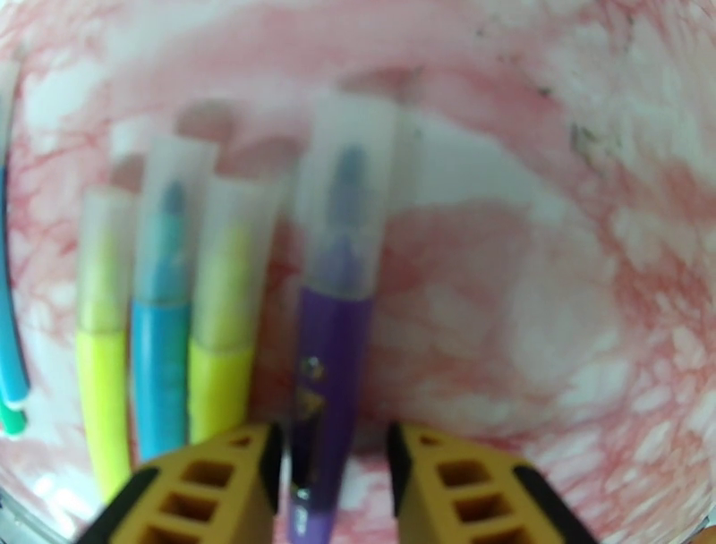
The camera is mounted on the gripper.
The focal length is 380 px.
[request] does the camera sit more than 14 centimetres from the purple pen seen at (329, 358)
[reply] Nope
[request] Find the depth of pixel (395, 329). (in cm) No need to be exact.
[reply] ~8 centimetres
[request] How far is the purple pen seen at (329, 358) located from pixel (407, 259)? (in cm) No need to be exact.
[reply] ~3 centimetres
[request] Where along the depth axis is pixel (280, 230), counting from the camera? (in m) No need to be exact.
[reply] ~0.08 metres
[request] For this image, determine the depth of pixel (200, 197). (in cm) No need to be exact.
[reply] ~8 centimetres
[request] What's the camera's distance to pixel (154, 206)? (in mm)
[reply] ~79 millimetres
